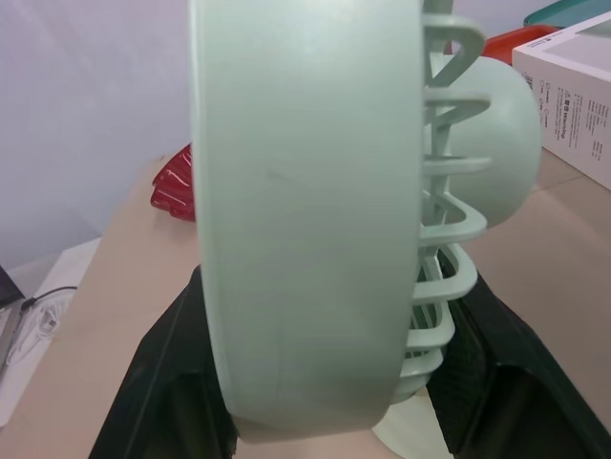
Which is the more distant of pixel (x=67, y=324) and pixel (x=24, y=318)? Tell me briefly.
That's pixel (x=24, y=318).

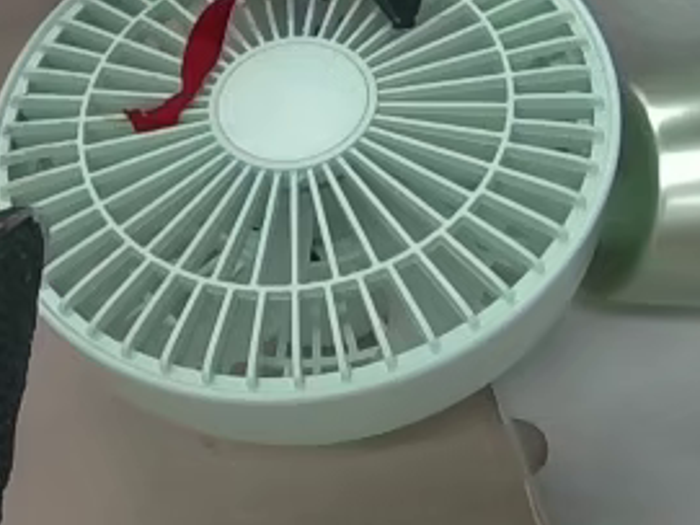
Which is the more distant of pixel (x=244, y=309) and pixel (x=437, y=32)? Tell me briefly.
That's pixel (x=437, y=32).

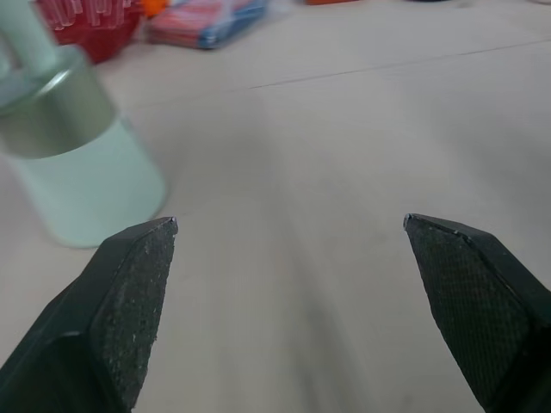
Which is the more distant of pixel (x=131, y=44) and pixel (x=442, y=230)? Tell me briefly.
That's pixel (x=131, y=44).

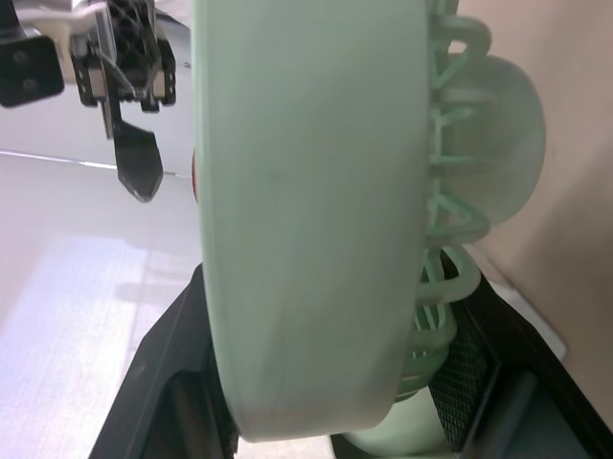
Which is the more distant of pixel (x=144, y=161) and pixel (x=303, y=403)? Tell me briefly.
That's pixel (x=144, y=161).

